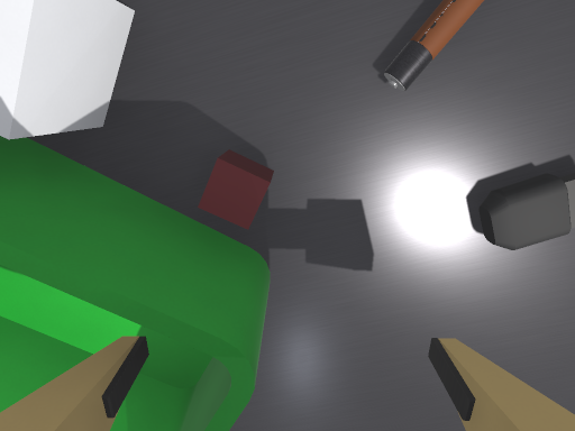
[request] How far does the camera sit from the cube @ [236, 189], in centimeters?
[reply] 11.4 cm
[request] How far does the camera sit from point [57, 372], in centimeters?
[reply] 14.9 cm
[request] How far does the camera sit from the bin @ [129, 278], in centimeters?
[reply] 9.1 cm
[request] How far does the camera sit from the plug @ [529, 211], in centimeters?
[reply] 12.1 cm
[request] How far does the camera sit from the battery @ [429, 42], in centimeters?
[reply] 10.6 cm
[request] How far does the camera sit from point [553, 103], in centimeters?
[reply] 12.1 cm
